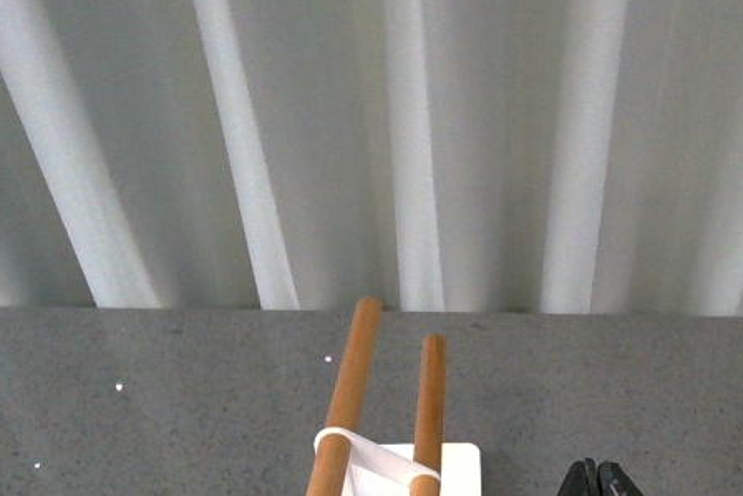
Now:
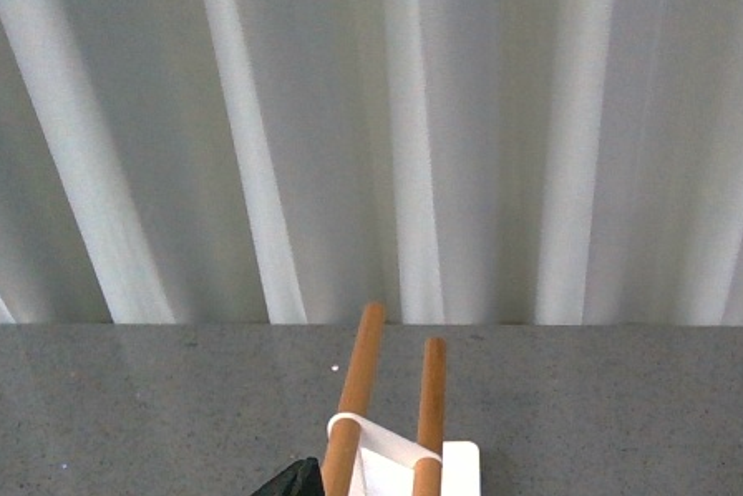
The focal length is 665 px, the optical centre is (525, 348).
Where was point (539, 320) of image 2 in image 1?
[545, 308]
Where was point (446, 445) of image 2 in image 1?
[445, 448]
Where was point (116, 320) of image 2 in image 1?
[99, 304]
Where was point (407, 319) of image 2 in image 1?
[405, 306]
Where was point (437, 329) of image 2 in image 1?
[436, 317]
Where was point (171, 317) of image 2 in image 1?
[156, 301]
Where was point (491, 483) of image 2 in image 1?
[493, 489]
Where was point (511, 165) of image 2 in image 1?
[517, 144]
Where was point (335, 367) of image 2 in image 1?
[329, 358]
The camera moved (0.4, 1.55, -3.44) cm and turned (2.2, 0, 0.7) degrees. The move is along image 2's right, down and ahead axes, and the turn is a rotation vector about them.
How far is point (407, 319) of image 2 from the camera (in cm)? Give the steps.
In image 1: (405, 306)
Lens distortion: small
Without the rotation = (405, 306) rotated by (-2.2, 0, -0.7) degrees = (405, 333)
Parallax in y = 333 - 319 = 14 px
Pixels from centre = 333 - 348 = -15 px
Depth = (focal length * move down - pixels from centre * move ahead) / parallax = (665 * 1.55 - (-15) * (-3.44)) / 14 = (1030.75 - 51.6) / 14 = 979.15 / 14 = 69.9 cm
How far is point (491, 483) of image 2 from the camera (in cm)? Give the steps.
In image 1: (493, 489)
Lens distortion: small
Without the rotation = (493, 489) rotated by (-2.2, 0, -0.7) degrees = (495, 516)
Parallax in y = 516 - 483 = 33 px
Pixels from centre = 516 - 348 = 168 px
Depth = (focal length * move down - pixels from centre * move ahead) / parallax = (665 * 1.55 - 168 * (-3.44)) / 33 = (1030.75 - (-577.92)) / 33 = 1608.67 / 33 = 48.7 cm
